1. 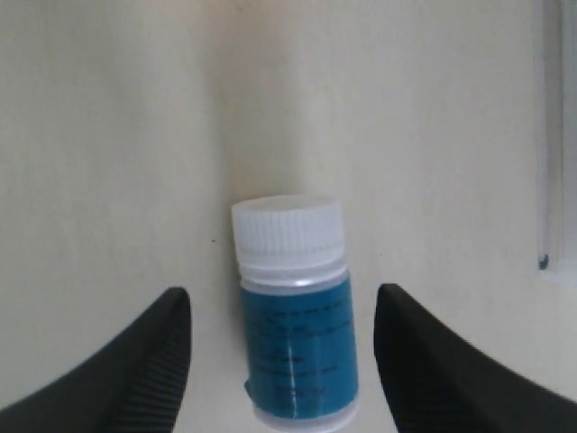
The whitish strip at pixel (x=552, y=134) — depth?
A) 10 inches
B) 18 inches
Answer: A) 10 inches
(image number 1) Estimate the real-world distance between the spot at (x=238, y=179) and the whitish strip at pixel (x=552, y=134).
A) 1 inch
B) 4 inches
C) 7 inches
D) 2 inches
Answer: C) 7 inches
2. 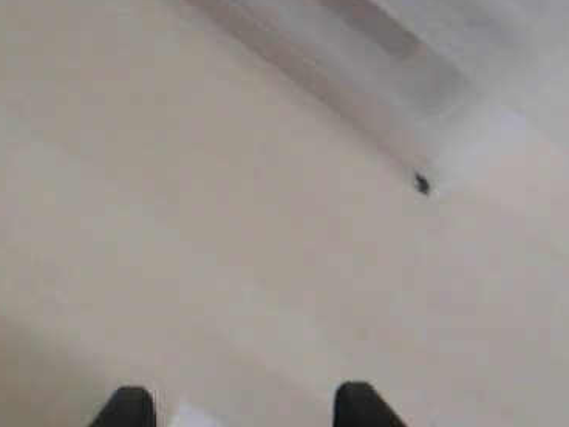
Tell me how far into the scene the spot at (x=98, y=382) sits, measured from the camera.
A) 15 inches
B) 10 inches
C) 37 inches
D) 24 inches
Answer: B) 10 inches
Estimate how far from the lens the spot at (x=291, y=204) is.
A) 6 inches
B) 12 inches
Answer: B) 12 inches
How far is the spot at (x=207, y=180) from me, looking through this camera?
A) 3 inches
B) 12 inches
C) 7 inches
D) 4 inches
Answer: B) 12 inches
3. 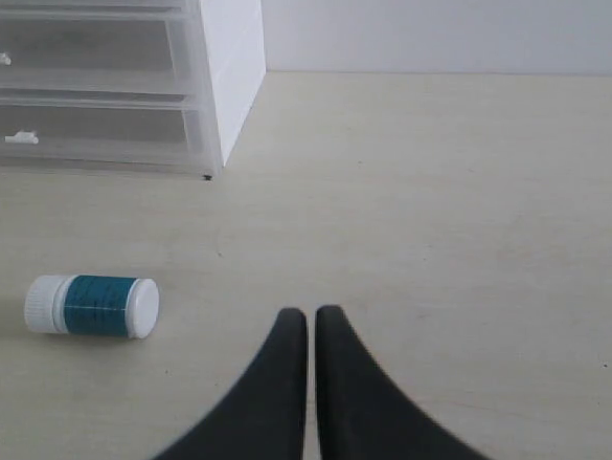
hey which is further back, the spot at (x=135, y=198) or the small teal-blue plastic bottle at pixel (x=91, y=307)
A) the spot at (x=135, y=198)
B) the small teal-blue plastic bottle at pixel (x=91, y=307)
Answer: A) the spot at (x=135, y=198)
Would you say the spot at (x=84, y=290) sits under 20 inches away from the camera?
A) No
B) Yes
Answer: B) Yes
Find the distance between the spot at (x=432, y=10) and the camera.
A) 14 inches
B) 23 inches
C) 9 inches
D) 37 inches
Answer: B) 23 inches
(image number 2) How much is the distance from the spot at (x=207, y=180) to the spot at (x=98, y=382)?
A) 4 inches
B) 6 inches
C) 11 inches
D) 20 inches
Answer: A) 4 inches
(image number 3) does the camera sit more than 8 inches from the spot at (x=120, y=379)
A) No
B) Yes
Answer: B) Yes
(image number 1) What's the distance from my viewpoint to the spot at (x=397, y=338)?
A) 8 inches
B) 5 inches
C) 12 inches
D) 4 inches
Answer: D) 4 inches
